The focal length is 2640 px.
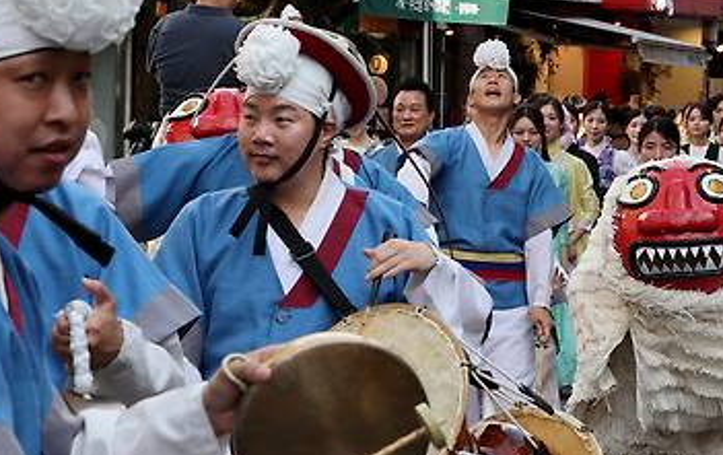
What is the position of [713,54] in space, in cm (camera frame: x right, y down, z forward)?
(558, -274, 4175)

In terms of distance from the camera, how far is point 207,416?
3645mm

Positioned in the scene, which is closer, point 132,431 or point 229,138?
point 132,431

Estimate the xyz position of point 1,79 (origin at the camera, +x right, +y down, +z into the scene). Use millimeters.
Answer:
(-473, -195, 3468)

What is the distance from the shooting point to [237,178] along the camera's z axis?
778cm

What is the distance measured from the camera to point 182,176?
776 centimetres

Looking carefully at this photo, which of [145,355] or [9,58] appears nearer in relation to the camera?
[9,58]

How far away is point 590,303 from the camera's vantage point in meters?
8.91

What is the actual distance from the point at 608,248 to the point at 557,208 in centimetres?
294

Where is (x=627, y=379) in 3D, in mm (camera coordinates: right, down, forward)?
(900, 516, 8916)

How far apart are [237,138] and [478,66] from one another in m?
5.09

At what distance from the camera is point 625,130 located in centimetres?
2400

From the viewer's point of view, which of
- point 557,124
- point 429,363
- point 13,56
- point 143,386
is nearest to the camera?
point 13,56

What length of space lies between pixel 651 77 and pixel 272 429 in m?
35.4

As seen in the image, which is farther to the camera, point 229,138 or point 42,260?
point 229,138

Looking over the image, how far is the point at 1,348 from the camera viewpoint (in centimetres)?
345

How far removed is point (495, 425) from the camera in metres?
6.09

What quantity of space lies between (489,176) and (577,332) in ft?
9.83

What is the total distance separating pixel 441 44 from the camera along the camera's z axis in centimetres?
2970

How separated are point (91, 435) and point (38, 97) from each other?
55 centimetres

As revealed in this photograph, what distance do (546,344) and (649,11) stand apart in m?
25.4

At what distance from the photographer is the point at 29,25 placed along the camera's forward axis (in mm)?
3469

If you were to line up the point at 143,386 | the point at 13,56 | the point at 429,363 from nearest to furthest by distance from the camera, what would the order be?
the point at 13,56 → the point at 143,386 → the point at 429,363
